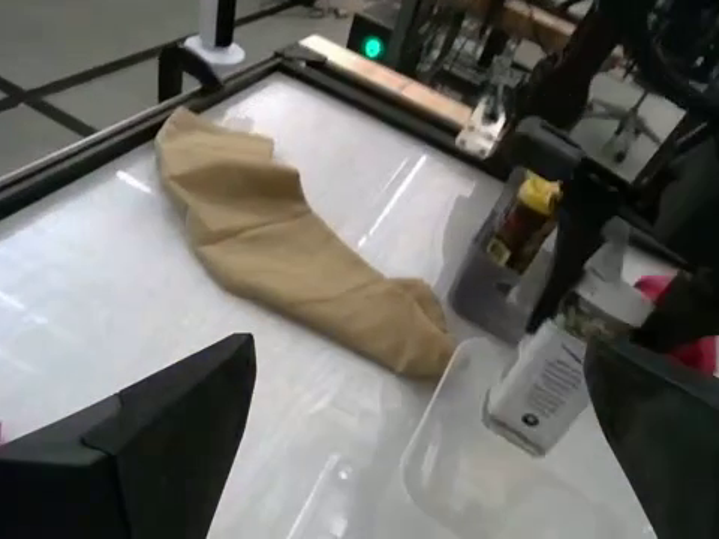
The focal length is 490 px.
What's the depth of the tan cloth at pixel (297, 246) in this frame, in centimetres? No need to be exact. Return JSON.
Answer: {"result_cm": 47}
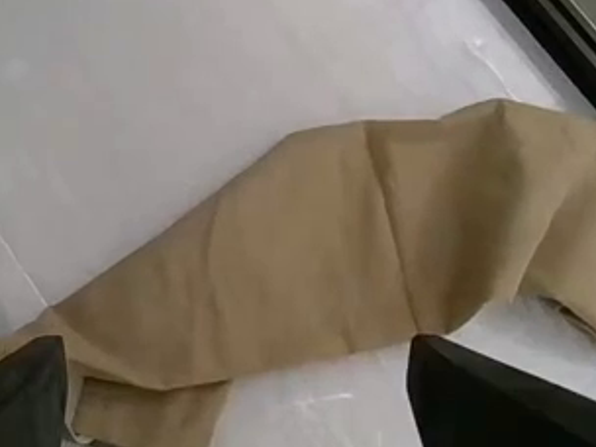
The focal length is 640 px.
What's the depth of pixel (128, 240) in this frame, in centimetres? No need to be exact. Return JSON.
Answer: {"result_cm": 33}
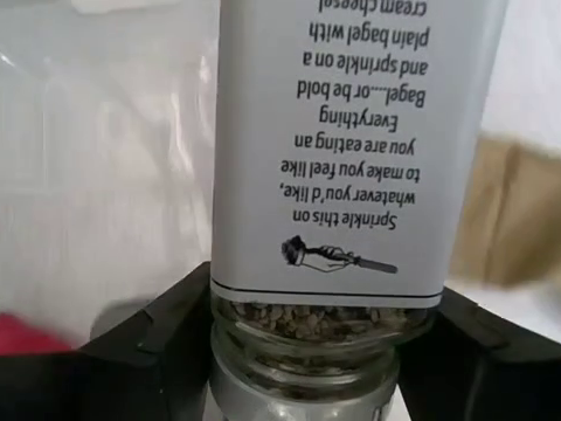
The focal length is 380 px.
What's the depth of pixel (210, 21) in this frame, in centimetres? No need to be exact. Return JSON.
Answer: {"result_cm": 36}
